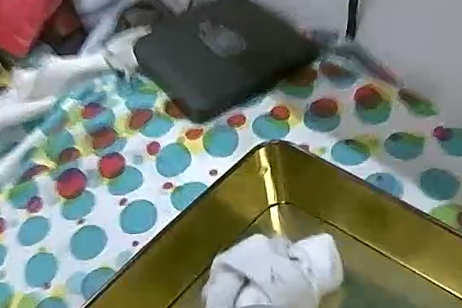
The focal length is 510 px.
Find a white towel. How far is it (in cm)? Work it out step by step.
Pixel: (264, 270)
Edges: (209, 273), (342, 273)
Span in the image = 342 - 209 = 133 px
Actual span ≈ 5.9 cm
Depth = focal length * actual span / span in the image = 510 * 5.9 / 133 = 22.6 cm
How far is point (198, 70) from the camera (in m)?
0.344
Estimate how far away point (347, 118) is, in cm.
33.1
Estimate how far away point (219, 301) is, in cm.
21.3
